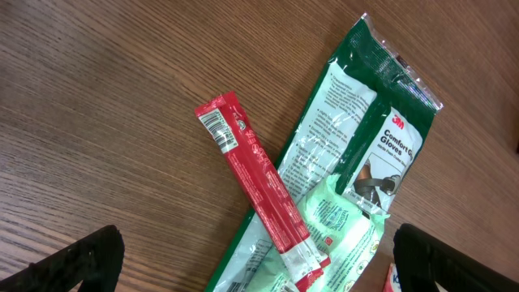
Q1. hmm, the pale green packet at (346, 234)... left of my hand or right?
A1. Looks like right.

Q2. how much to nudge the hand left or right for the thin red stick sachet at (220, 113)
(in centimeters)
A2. 2.8 cm to the left, approximately.

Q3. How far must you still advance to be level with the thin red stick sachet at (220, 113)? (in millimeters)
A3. Roughly 111 mm ahead of the tips.

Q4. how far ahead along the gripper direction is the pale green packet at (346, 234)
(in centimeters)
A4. 8.2 cm ahead.

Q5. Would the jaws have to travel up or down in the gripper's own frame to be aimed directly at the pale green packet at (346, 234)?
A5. It's down.

